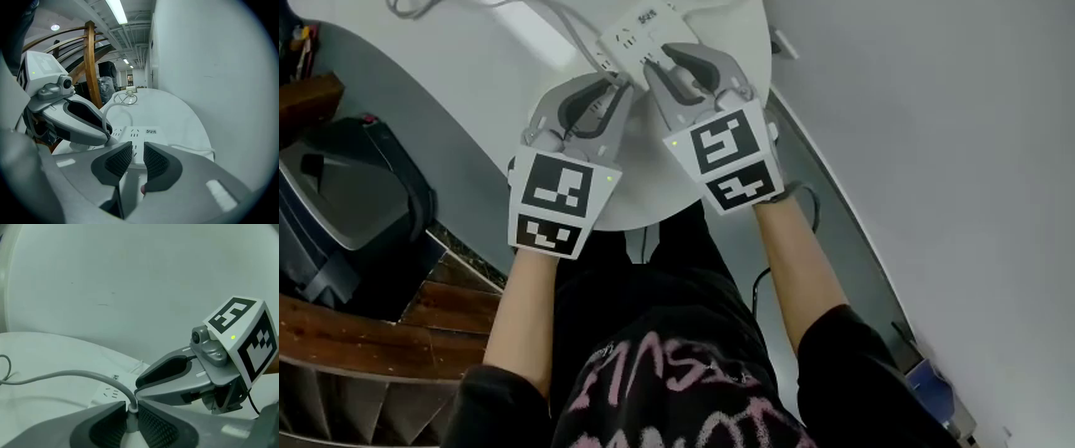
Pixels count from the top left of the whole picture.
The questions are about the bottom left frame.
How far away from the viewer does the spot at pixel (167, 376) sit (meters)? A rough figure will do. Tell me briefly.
About 0.16 metres from the camera.

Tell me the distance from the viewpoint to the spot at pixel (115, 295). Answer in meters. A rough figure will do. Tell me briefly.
Somewhere near 0.37 metres.

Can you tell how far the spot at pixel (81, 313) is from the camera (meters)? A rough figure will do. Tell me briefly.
Somewhere near 0.38 metres.

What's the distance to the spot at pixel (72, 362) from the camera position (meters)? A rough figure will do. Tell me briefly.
Maybe 0.23 metres.

